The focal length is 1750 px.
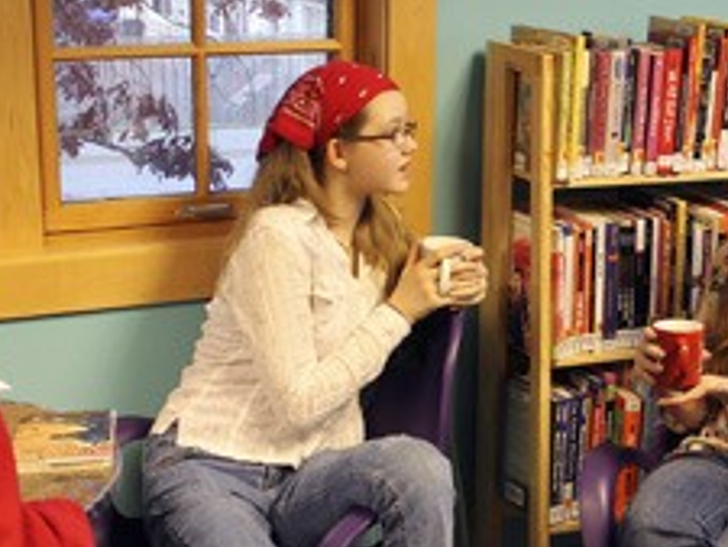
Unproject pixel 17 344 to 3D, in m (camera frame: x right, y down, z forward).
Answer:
(-0.59, 0.12, 3.10)

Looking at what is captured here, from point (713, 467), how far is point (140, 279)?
106 cm

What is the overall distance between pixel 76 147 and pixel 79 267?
0.77ft

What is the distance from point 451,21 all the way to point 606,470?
93cm

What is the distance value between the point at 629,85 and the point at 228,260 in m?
0.81

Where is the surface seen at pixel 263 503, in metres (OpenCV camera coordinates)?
(-0.16, 0.37, 2.82)

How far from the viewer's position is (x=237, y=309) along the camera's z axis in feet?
9.33

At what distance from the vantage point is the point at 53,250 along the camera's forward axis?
124 inches

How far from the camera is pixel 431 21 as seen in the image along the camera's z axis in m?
3.25

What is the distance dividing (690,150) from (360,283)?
0.75 meters

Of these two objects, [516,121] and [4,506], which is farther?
[516,121]

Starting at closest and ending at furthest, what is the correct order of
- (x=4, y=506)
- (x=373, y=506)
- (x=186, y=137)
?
1. (x=4, y=506)
2. (x=373, y=506)
3. (x=186, y=137)

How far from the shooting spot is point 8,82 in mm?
3058

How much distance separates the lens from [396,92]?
286 cm

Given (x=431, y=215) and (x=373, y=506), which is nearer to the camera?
(x=373, y=506)

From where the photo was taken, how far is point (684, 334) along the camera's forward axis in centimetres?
264

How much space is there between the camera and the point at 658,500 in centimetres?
277

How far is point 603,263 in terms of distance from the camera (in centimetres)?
320

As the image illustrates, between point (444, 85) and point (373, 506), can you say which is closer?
point (373, 506)

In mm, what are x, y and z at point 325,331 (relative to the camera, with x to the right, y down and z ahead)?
(-61, 94, 2846)

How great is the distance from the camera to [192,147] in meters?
3.29

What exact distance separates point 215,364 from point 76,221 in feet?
1.46

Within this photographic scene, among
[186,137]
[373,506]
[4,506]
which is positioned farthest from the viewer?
[186,137]
